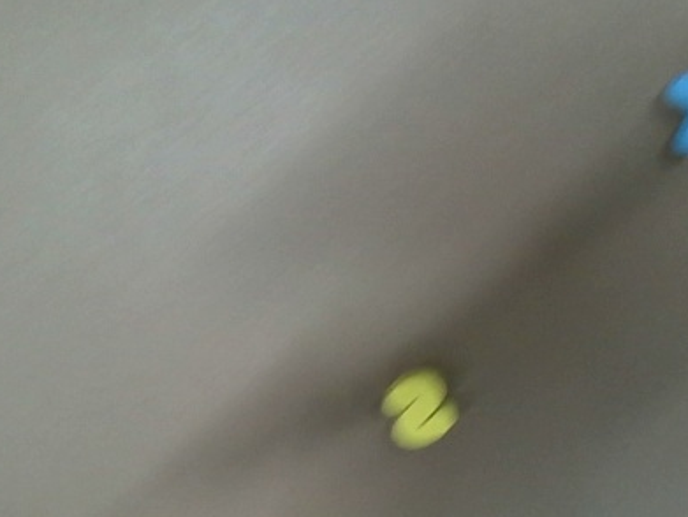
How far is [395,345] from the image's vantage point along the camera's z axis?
0.781 feet

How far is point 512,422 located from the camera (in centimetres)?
24.2

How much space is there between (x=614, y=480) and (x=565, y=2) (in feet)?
0.55

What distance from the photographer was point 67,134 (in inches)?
8.98

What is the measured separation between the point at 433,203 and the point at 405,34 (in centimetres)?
5.3

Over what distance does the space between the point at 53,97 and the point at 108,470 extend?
0.13 m

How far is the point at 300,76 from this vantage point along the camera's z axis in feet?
0.73

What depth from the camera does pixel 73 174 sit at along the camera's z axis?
231 mm

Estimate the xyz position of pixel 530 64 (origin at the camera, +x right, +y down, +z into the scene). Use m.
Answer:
(0.059, -0.061, 0.220)

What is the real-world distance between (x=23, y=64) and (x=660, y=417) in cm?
24.8

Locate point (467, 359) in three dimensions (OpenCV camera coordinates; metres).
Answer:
(0.044, 0.036, 0.238)

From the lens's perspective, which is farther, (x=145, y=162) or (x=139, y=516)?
(x=139, y=516)

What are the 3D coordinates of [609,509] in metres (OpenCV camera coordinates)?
(0.102, 0.096, 0.248)

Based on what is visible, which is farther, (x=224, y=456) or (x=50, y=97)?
(x=224, y=456)

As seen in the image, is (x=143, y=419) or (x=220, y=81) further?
(x=143, y=419)

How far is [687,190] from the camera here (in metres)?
0.23

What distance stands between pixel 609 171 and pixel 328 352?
11.3 cm

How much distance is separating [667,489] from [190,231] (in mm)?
199

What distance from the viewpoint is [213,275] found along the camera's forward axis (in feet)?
0.77

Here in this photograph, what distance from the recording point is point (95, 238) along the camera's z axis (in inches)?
9.22

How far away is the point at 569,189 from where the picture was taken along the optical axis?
22.6 cm
